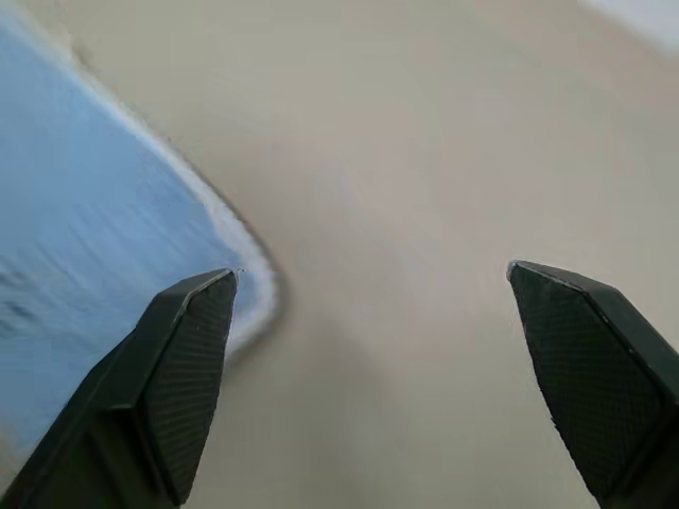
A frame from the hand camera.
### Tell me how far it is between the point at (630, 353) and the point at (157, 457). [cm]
7.2

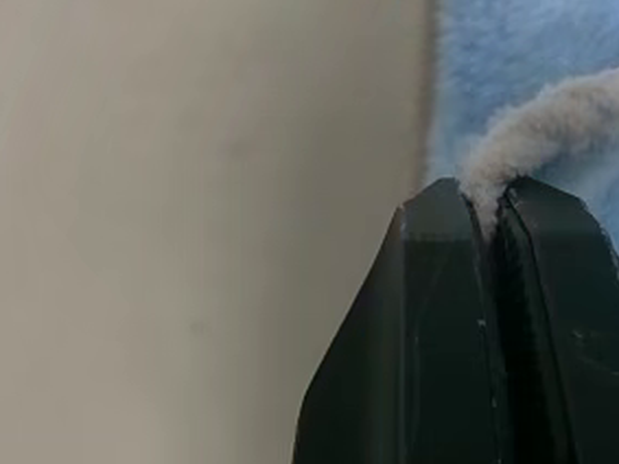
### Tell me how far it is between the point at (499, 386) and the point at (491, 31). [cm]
6.8

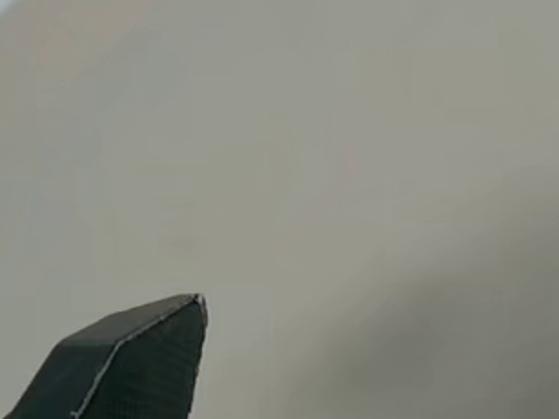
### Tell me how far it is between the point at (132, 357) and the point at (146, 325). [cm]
0.7

